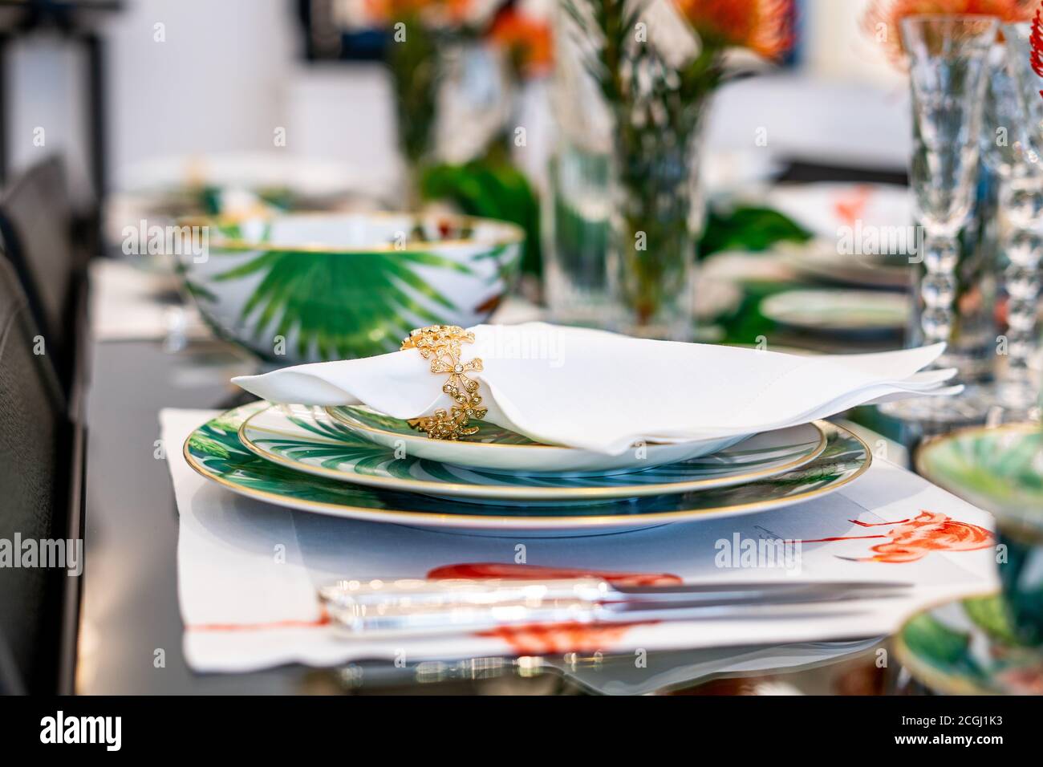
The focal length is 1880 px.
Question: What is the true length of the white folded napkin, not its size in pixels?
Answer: 12.0in

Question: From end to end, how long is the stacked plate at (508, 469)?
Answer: 10.8in

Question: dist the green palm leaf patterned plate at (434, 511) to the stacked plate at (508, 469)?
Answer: 1.5in

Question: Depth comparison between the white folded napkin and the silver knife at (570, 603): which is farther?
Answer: the white folded napkin

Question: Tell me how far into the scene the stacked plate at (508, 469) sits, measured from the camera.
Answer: 30.0in

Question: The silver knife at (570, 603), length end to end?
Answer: 8.2in

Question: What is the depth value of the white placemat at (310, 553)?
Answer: 29.0in

